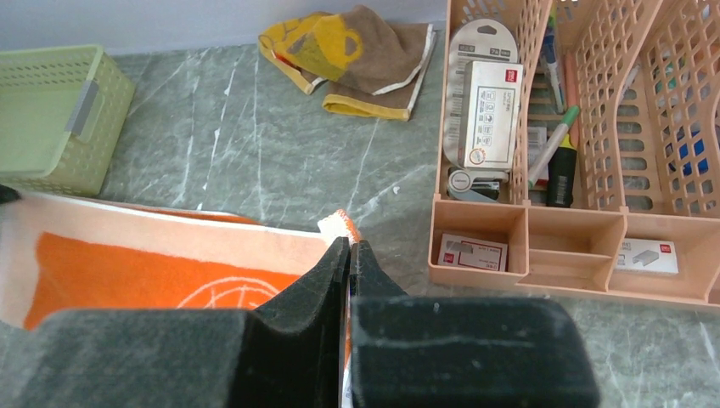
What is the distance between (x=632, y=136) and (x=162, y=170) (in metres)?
0.606

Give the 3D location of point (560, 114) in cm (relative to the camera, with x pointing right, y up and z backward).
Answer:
(23.4, 10.6, -44.2)

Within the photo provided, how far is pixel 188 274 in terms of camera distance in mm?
447

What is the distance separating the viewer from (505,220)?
14.19 inches

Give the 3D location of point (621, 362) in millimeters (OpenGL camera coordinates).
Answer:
(244, -153, -349)

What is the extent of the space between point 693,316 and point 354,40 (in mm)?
465

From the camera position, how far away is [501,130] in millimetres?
392

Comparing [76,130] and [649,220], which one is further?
[76,130]

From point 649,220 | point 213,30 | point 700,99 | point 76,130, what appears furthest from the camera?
point 213,30

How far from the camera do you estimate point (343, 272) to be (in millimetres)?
108

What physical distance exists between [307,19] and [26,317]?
1.756 ft

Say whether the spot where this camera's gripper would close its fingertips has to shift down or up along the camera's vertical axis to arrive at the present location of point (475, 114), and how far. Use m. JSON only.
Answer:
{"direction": "up", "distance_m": 0.111}

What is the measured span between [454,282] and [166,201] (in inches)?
15.33

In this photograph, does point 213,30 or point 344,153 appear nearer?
point 344,153

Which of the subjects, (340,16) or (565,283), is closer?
(565,283)

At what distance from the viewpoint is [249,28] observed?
1.843ft

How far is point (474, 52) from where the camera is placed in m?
0.412

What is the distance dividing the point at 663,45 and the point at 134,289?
0.687 meters

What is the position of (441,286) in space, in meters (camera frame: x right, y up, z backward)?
(0.081, -0.092, -0.401)

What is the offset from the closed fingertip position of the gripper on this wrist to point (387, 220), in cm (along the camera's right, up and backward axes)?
(3.0, -0.3, -28.9)

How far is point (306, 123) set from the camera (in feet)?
1.665

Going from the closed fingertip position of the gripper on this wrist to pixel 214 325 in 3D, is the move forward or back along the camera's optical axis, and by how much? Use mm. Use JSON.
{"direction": "back", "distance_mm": 116}

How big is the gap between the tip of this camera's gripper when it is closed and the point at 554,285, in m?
0.296

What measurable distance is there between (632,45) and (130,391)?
409 millimetres

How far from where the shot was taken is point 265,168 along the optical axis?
491mm

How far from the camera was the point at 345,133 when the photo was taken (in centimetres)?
49.2

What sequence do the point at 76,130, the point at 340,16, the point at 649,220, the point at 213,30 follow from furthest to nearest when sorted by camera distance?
1. the point at 213,30
2. the point at 76,130
3. the point at 340,16
4. the point at 649,220
